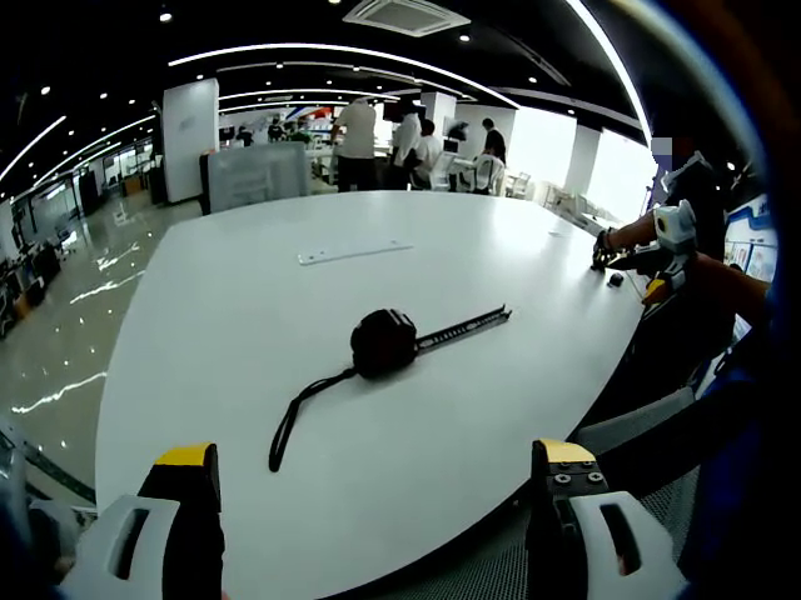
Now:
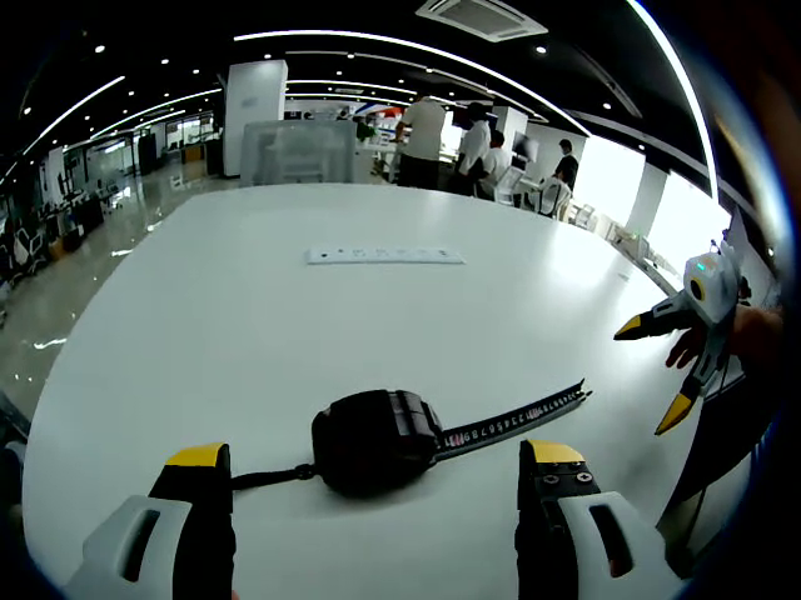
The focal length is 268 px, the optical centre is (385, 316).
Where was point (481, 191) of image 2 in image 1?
[417, 179]
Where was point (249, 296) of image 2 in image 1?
[269, 292]
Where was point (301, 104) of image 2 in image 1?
[232, 118]
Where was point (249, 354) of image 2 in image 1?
[286, 324]
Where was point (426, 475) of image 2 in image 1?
[414, 364]
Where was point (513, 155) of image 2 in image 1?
[445, 139]
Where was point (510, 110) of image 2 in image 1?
[438, 95]
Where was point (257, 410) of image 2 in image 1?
[305, 352]
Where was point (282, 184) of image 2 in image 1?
[245, 206]
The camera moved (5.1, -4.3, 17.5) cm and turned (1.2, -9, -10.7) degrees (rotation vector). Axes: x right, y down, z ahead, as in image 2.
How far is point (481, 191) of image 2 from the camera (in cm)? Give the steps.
Same point in image 1: (417, 179)
Lens distortion: too large to triangulate
Depth ≈ 320.0 cm
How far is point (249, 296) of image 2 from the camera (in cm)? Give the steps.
Same point in image 1: (269, 292)
Lens distortion: too large to triangulate
Depth ≈ 32.9 cm
